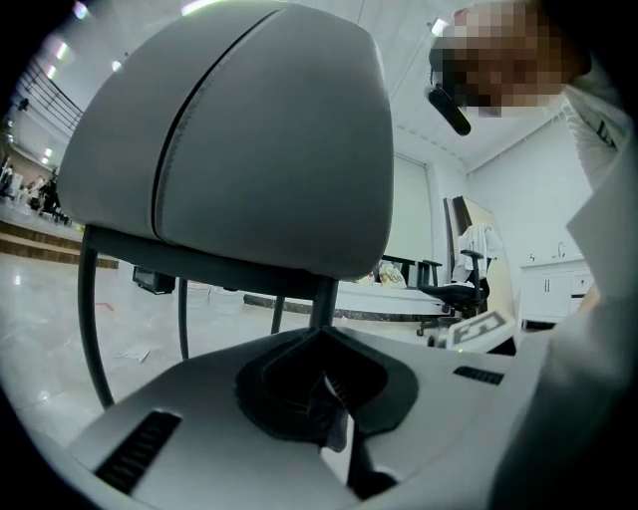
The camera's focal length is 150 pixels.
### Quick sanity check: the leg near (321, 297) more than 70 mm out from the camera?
yes

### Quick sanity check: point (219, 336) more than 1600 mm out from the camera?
no

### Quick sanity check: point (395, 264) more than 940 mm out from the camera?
yes

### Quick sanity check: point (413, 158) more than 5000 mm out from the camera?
no

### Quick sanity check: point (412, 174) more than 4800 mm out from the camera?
no

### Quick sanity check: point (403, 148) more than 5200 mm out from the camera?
no

